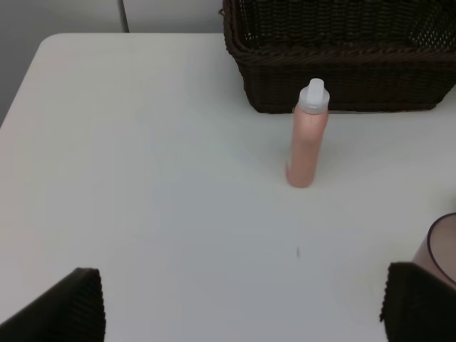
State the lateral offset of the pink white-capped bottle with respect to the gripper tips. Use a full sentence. The lateral shift required before the jaws line up with the pink white-capped bottle is 7.0 cm to the right.
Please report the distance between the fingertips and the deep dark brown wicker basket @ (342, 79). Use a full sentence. The distance separating the deep dark brown wicker basket from the fingertips is 40.9 cm.
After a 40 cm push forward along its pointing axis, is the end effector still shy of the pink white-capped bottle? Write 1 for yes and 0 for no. 0
